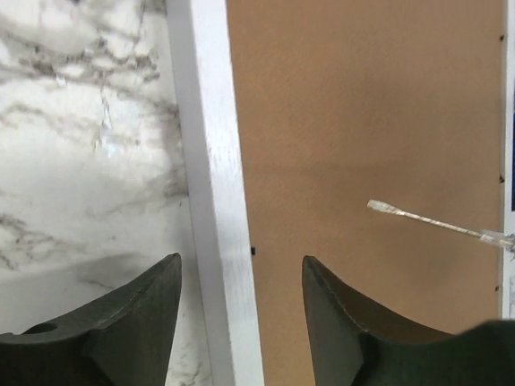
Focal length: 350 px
1. Depth of the brown backing from the viewer, in inches? Leave out the unit.
9.1
2. Does the brown backing sit on the left-hand side of the gripper in this picture? Answer yes or no.
No
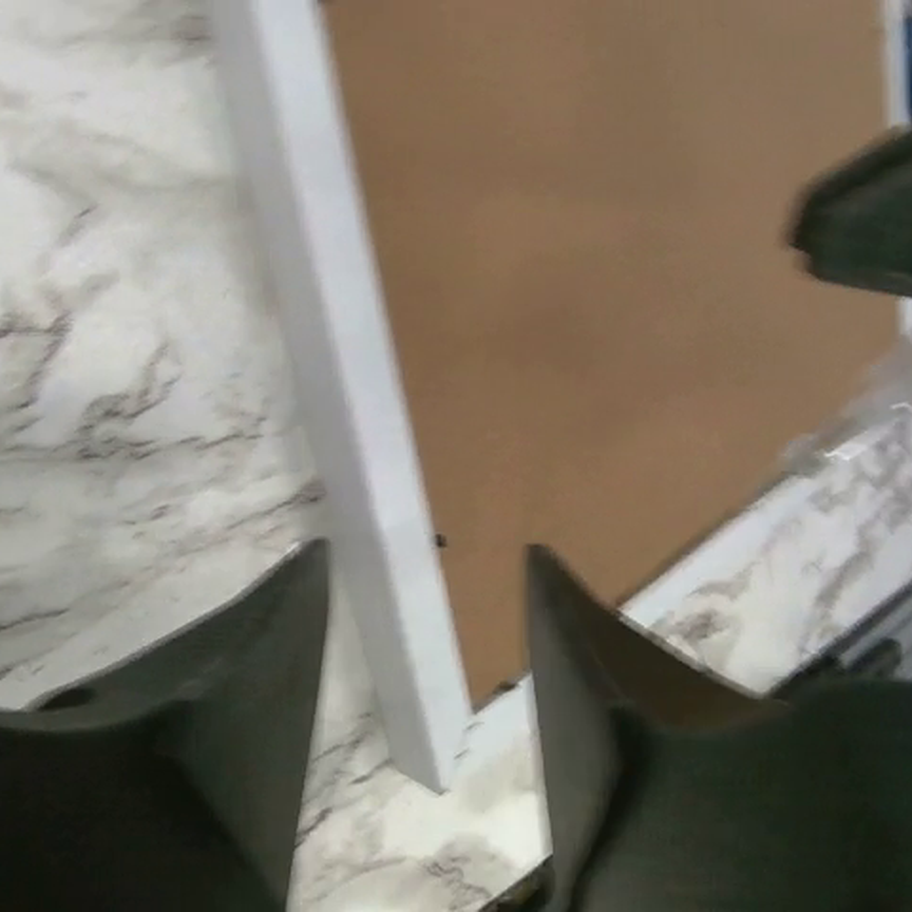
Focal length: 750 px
3. Depth of the brown board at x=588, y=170 from the viewer, in inches? Leave out the unit.
10.4
4. Does the brown board sit on the left-hand side of the gripper in this picture? Answer yes or no.
No
